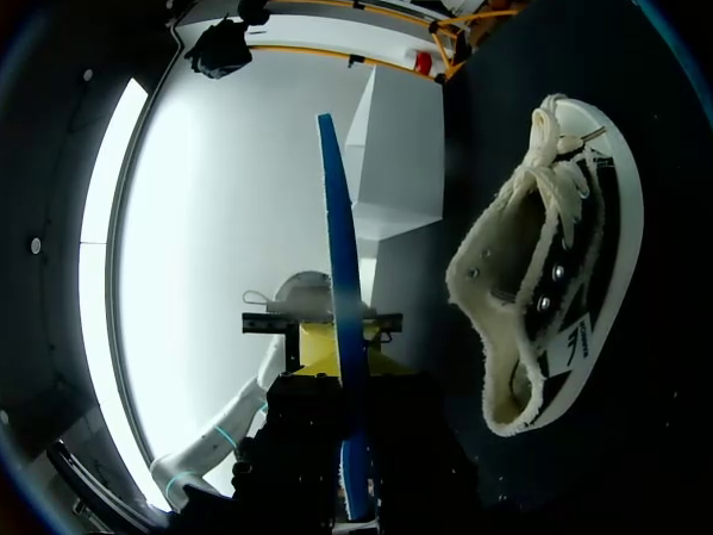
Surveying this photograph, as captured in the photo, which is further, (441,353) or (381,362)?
(441,353)

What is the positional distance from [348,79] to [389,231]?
5.495ft

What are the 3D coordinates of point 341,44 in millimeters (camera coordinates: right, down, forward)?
(-134, -1886, 1508)

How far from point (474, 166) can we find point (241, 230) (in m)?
1.510

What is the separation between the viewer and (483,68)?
0.251 metres

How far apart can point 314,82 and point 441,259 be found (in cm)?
182.0

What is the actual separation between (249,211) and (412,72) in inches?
50.79

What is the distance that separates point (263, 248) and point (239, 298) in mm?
369

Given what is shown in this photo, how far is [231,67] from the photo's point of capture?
2.899 feet

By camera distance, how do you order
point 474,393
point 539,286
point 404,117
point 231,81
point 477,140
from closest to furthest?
point 539,286, point 474,393, point 477,140, point 404,117, point 231,81

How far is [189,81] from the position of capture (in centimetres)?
130.0

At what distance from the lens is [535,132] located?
114 mm

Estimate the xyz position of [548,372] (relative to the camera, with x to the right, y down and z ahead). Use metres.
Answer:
(0.114, 0.064, 0.108)

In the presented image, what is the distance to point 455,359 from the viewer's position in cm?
29.8

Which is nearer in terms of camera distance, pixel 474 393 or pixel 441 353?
pixel 474 393

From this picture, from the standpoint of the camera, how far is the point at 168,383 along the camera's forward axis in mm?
1396

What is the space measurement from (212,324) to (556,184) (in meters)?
1.817

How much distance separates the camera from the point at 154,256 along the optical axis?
137.2 centimetres

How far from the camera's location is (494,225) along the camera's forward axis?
0.490ft

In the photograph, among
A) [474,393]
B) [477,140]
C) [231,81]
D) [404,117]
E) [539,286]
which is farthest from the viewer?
[231,81]

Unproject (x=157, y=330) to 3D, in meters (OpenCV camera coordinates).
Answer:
(-1.466, 0.478, 1.387)

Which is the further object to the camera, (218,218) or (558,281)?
(218,218)

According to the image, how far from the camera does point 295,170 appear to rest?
5.037 ft
